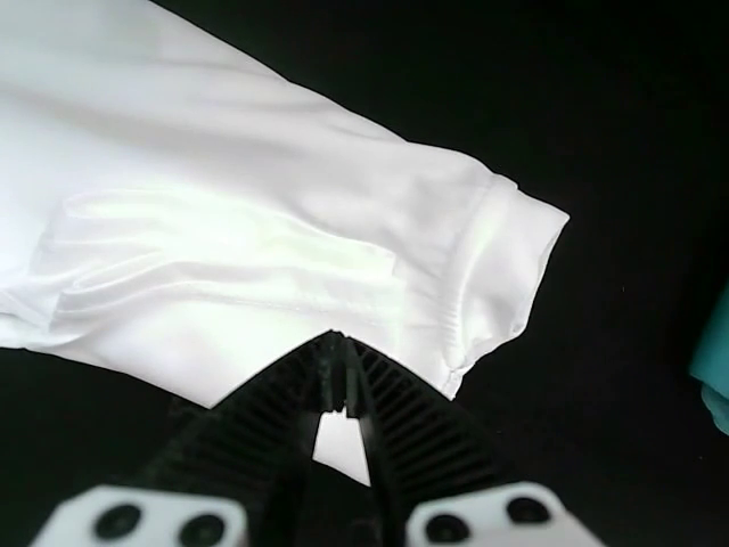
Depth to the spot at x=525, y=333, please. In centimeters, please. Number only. 20.2
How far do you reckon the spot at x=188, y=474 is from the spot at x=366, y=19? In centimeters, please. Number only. 15.6
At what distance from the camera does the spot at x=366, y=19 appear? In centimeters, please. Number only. 18.1
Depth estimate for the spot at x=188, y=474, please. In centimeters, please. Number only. 8.4
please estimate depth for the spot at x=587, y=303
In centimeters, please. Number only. 19.7
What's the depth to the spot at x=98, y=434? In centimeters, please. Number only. 22.5
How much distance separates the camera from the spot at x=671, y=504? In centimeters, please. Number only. 21.4
